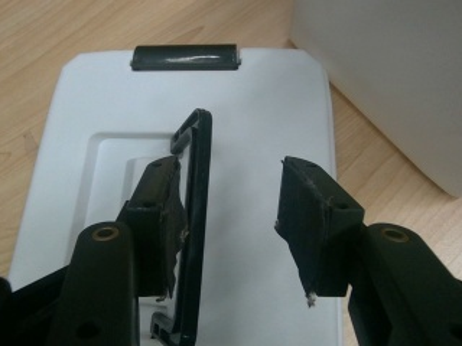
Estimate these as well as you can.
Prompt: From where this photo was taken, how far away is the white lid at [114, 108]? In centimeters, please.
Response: About 19.6 centimeters

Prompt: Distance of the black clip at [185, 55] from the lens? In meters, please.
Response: About 0.197 meters

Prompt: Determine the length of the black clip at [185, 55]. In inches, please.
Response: About 2.7 inches

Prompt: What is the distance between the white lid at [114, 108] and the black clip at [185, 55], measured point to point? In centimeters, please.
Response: About 5.6 centimeters

